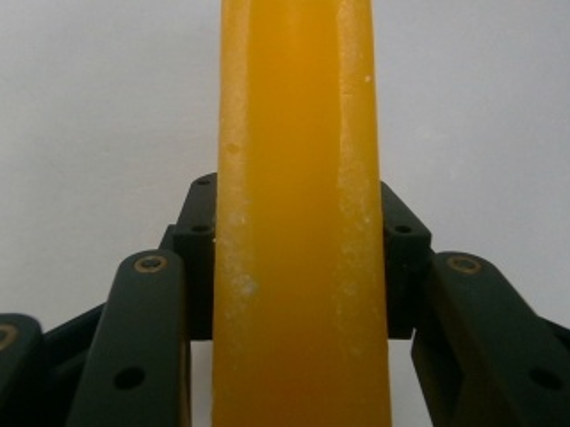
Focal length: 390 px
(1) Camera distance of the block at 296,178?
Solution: around 3.0 inches
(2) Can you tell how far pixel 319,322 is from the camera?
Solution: around 2.8 inches
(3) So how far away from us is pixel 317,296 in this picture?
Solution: around 2.9 inches
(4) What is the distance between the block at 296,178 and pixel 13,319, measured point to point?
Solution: around 2.2 inches
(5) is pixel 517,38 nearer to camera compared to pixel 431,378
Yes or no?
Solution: no
